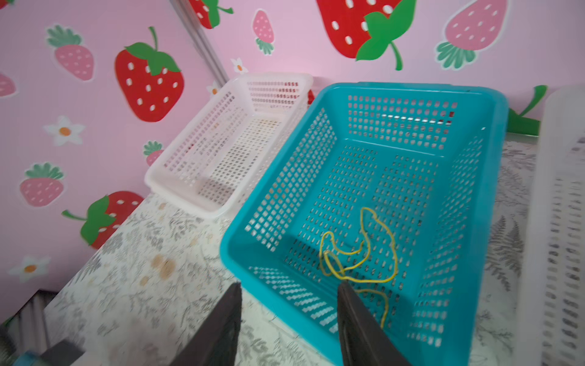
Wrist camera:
Depth to point x=283, y=333, please. Give it in millimetres.
286

Tell which is farther away: point x=457, y=328 or point x=427, y=260.
point x=427, y=260

Measure point x=427, y=260 to point x=82, y=40, straight line. Give it in millimetres.
759

